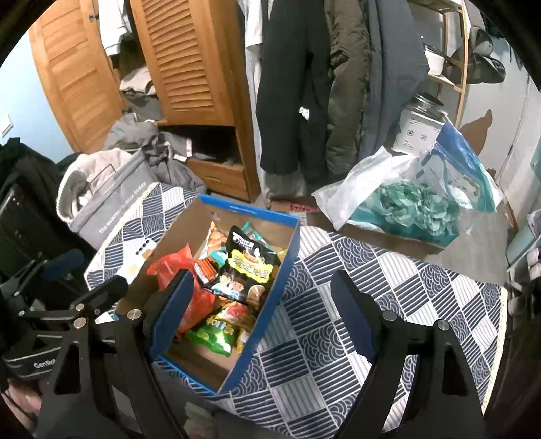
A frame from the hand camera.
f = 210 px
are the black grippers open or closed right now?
they look open, with their jaws spread apart.
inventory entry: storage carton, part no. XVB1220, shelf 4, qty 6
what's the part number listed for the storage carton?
the part number is XVB1220.
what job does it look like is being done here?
probably sorting or packing snack bags
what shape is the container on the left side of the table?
rectangular, with an open top
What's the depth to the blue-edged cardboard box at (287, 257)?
approximately 32.9 centimeters
